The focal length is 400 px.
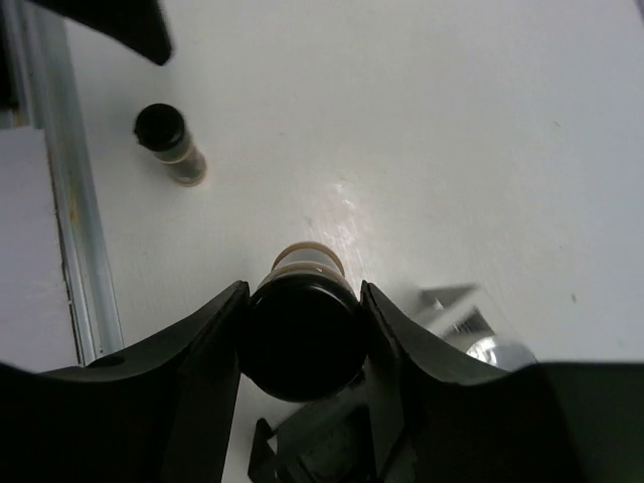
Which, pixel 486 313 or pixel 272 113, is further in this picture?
pixel 272 113

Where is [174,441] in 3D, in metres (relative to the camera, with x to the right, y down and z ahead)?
(-0.027, 0.035, 0.071)

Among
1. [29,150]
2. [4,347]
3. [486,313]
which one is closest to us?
[486,313]

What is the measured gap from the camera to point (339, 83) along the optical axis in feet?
1.478

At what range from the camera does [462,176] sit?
1.474ft

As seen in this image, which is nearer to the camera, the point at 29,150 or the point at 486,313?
the point at 486,313

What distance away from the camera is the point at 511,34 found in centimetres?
48.3

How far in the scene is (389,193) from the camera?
43.7 centimetres

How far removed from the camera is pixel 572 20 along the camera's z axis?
495 millimetres

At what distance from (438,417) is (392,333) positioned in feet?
0.135

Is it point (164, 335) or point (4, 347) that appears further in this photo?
point (4, 347)

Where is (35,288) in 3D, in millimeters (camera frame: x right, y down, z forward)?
(-279, 40, 380)

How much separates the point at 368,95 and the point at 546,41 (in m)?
0.244

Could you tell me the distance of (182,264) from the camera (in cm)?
40.4

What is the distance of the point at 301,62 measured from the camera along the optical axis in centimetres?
45.0

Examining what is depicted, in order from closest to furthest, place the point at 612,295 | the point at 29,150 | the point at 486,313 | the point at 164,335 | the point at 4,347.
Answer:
the point at 164,335, the point at 486,313, the point at 4,347, the point at 29,150, the point at 612,295

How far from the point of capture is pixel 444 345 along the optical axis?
0.088 metres

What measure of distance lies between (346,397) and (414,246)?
0.204 m

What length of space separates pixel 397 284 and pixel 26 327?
0.370m

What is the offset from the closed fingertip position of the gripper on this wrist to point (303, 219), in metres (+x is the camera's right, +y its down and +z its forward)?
(-0.014, -0.046, 0.274)

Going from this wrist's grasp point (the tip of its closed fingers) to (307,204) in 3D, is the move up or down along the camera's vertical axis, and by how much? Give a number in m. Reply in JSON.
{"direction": "up", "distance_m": 0.063}

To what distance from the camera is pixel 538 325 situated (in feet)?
1.420

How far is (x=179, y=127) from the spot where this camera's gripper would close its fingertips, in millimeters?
231

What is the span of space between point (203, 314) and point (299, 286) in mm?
29

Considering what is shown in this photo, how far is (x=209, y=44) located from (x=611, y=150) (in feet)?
1.616

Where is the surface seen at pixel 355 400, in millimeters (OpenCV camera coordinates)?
(23, 108, 276)

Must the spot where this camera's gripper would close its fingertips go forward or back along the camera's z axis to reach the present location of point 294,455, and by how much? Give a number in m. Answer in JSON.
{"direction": "forward", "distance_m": 0.116}
